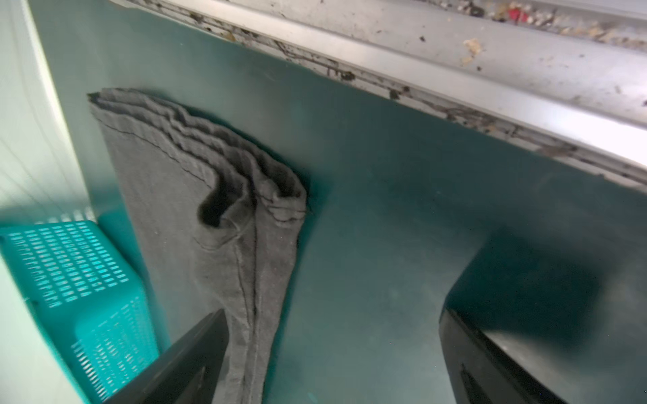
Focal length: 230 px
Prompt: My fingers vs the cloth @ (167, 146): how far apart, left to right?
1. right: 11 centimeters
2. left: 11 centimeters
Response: 2

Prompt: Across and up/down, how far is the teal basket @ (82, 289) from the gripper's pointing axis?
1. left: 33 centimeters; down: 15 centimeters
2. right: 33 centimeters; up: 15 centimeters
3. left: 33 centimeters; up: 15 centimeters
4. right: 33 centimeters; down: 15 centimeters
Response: 1

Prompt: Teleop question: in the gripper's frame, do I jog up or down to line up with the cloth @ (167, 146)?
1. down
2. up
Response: 2

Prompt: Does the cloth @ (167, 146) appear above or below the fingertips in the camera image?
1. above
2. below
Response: 1

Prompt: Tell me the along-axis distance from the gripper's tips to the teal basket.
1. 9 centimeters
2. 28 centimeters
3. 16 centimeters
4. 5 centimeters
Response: 3

